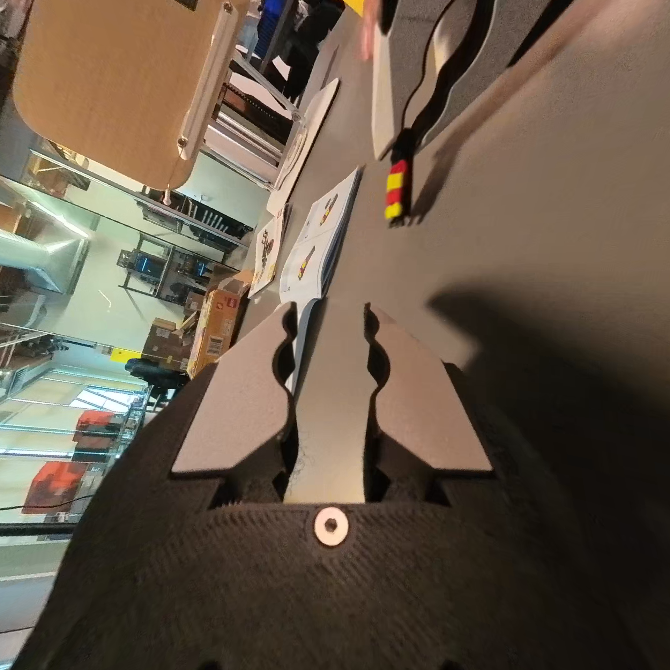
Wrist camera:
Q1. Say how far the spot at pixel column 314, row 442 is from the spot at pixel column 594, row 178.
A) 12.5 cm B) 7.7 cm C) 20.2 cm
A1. C) 20.2 cm

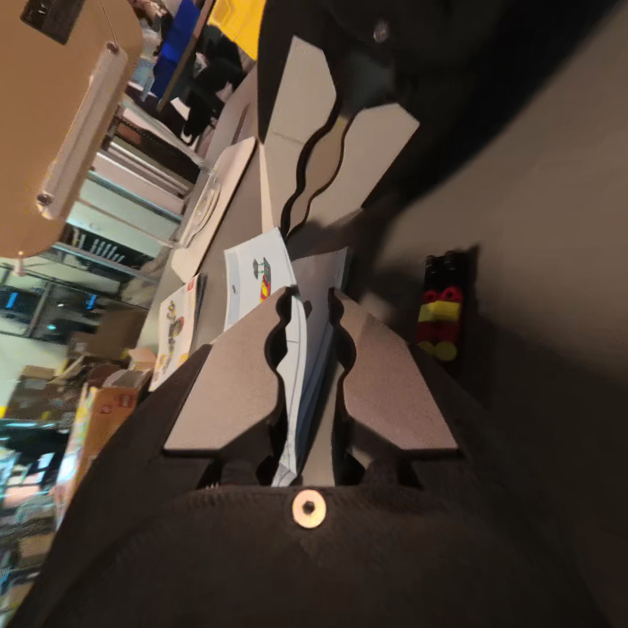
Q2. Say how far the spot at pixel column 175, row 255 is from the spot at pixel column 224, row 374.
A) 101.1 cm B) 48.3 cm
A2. B) 48.3 cm

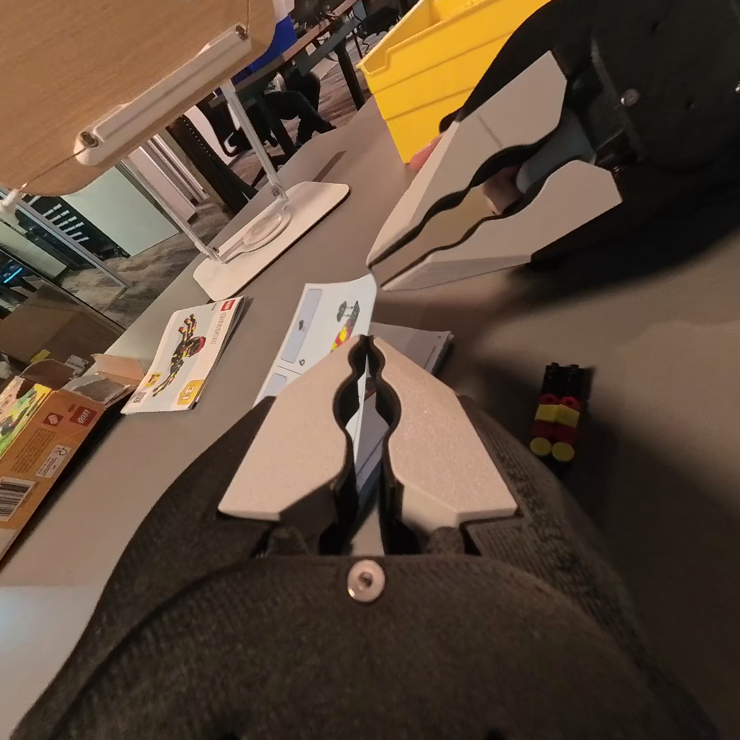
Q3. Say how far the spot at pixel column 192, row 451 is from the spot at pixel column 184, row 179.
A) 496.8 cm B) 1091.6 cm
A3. A) 496.8 cm

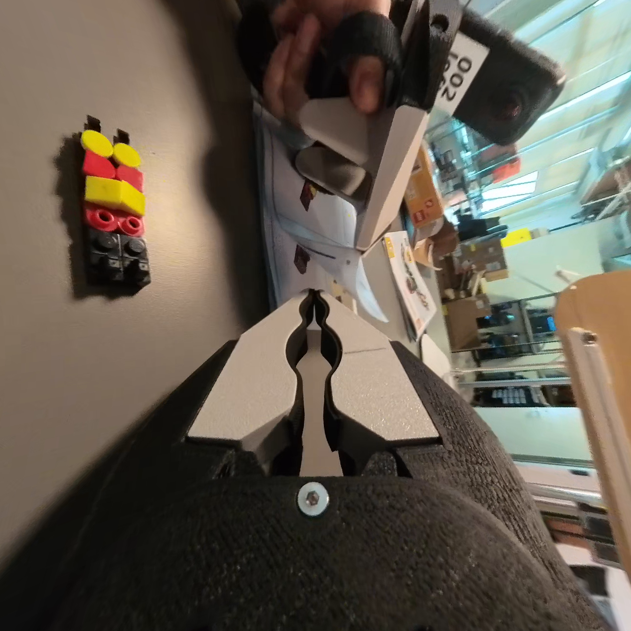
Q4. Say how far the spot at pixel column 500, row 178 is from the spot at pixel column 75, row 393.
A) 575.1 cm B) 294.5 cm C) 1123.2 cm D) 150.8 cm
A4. A) 575.1 cm

